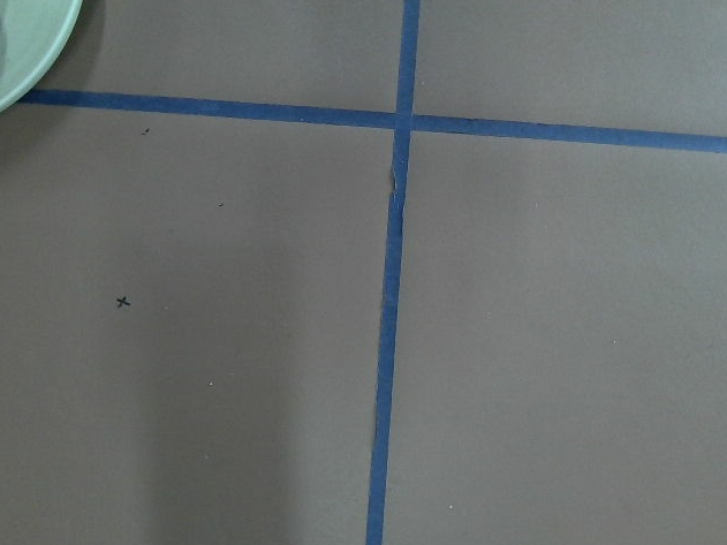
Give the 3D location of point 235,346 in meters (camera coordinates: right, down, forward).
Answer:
(-0.080, 0.046, 0.335)

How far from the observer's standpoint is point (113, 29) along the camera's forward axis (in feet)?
1.095

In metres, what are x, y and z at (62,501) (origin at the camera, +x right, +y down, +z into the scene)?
(-0.189, 0.144, 0.333)

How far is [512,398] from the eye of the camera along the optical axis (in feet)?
1.112

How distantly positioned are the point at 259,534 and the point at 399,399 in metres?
0.122

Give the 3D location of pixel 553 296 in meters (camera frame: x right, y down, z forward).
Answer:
(0.121, 0.015, 0.339)

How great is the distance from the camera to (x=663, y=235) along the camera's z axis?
341 millimetres

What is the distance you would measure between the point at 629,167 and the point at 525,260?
0.090 meters

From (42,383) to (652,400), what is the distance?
1.268ft

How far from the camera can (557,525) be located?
1.113ft

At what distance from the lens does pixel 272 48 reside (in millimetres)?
336

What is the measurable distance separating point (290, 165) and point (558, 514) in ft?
0.917

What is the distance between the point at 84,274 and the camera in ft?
1.093

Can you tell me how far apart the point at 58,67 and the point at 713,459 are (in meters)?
0.486

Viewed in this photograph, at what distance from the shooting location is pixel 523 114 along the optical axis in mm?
339

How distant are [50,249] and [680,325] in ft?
1.319

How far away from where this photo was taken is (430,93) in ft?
1.107

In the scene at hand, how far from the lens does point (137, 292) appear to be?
13.15 inches
